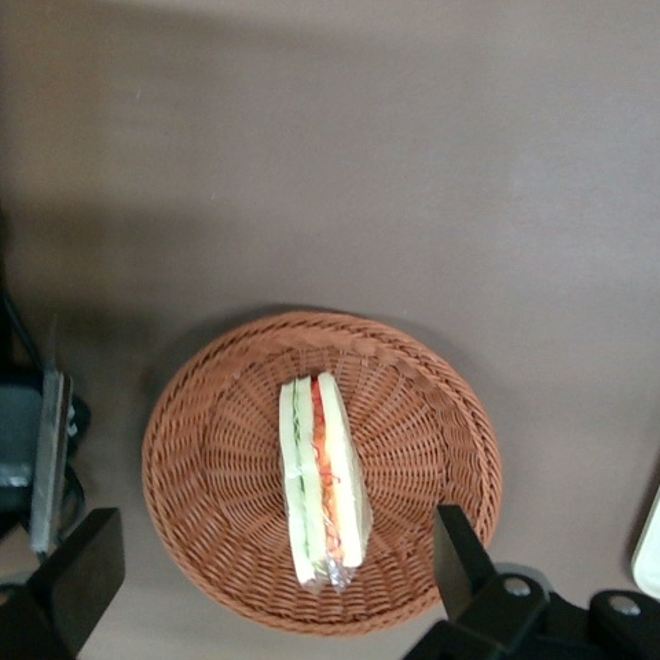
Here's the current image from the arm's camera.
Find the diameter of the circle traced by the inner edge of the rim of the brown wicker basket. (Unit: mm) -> 272
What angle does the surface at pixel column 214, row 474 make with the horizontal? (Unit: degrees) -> 4
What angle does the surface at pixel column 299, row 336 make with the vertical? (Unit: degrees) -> 32
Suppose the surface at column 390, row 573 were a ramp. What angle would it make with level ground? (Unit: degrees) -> 49
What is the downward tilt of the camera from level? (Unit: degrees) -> 75
